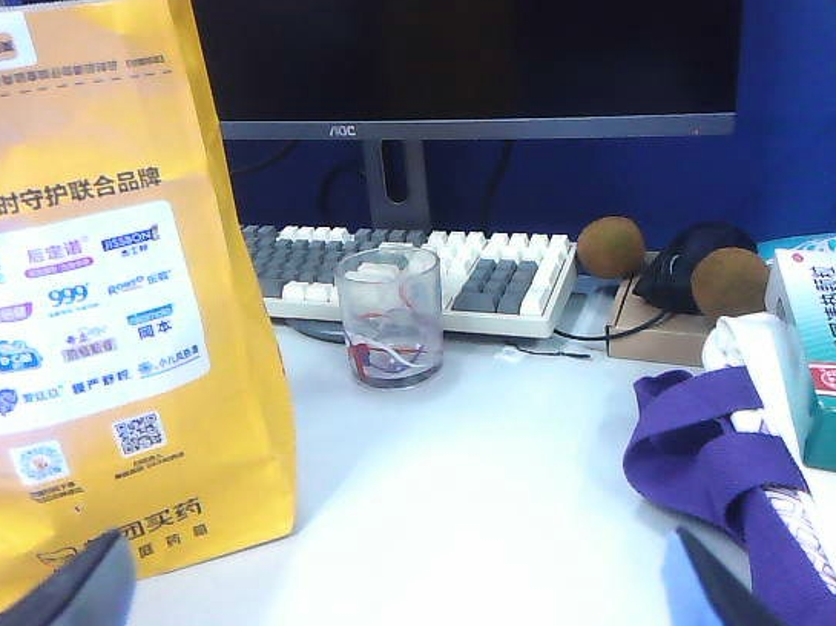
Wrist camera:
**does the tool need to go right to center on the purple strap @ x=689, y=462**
Yes.

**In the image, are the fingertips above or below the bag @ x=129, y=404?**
Below.

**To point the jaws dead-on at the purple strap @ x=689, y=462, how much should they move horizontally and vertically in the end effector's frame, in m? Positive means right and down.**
0.124, 0.200

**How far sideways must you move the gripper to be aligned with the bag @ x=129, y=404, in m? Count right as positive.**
-0.146

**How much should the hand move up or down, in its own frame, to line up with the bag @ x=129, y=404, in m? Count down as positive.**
0.137

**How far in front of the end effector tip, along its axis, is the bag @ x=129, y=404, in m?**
0.173

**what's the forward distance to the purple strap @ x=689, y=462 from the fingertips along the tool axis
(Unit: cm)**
20.2

